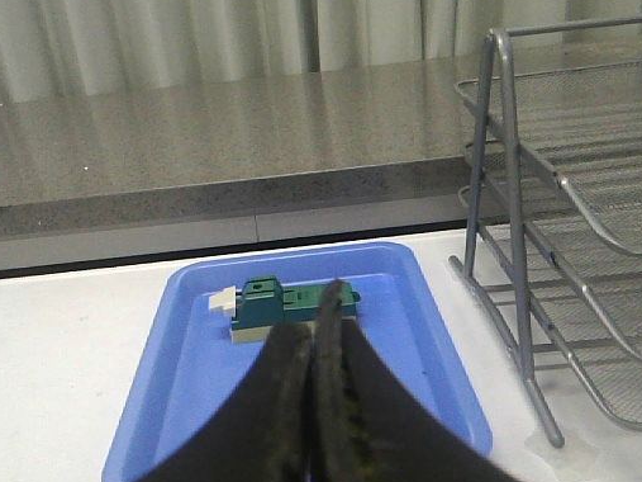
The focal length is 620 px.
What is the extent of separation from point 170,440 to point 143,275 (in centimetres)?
28.4

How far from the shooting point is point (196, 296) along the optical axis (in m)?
0.657

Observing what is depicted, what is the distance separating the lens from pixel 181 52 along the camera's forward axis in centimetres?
116.2

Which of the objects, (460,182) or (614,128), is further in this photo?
(460,182)

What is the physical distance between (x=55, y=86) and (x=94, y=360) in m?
0.818

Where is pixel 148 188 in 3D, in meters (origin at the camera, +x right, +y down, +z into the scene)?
(-0.199, -0.061, 0.718)

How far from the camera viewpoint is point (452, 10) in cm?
114.4

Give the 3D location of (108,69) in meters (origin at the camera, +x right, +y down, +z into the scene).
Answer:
(-0.405, -0.326, 1.179)

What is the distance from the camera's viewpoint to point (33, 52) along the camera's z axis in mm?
1175

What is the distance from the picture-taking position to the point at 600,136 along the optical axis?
0.544 metres

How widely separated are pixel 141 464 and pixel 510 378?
0.291 meters

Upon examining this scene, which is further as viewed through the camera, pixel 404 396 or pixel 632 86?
pixel 632 86

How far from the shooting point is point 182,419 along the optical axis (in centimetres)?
49.7

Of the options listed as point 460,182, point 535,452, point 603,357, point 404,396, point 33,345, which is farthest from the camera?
point 460,182

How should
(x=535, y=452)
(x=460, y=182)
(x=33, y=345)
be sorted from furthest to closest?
1. (x=460, y=182)
2. (x=33, y=345)
3. (x=535, y=452)

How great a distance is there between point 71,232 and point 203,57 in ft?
1.831

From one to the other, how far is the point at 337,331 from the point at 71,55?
48.19 inches

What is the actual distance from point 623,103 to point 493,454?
37.9 cm

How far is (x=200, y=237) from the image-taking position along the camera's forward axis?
74.8 cm

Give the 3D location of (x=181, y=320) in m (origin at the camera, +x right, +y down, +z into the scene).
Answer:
(-0.136, 0.077, 0.609)

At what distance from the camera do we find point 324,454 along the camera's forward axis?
0.077m

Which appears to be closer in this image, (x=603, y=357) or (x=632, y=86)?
(x=603, y=357)

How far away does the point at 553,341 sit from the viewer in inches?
17.16
